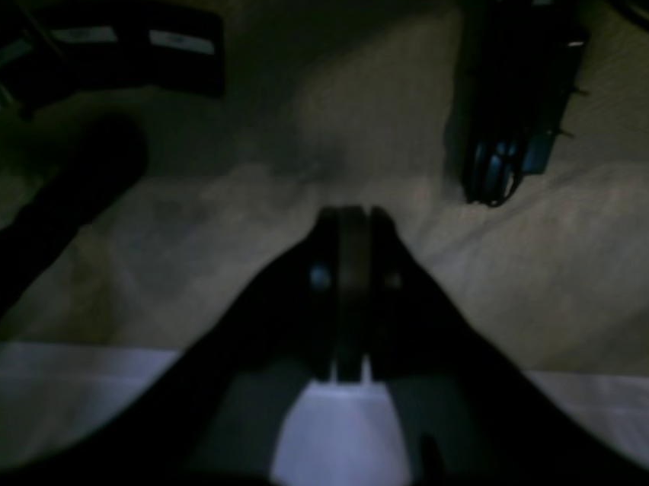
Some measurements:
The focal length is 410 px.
i need the depth for the point at [554, 124]
Use a full sentence.
=> The camera sees the point at [554, 124] at a depth of 0.490 metres.
i need the depth for the point at [167, 107]
Use a full sentence.
=> The camera sees the point at [167, 107] at a depth of 0.602 metres.
i need the depth for the point at [529, 282]
Use a full sentence.
=> The camera sees the point at [529, 282] at a depth of 0.715 metres.
i need the depth for the point at [49, 392]
Use a full sentence.
=> The camera sees the point at [49, 392] at a depth of 0.908 metres.
i need the depth for the point at [352, 433]
Use a full sentence.
=> The camera sees the point at [352, 433] at a depth of 0.844 metres.
i need the depth for the point at [605, 366]
Use a full sentence.
=> The camera sees the point at [605, 366] at a depth of 0.835 metres.
please estimate depth for the point at [479, 30]
Use a full sentence.
=> The point at [479, 30] has a depth from the camera of 0.480 metres.
The point at [529, 282] and the point at [167, 107]: distance? Use a full sentence.
=> The actual distance between the point at [529, 282] and the point at [167, 107] is close to 0.650 metres.
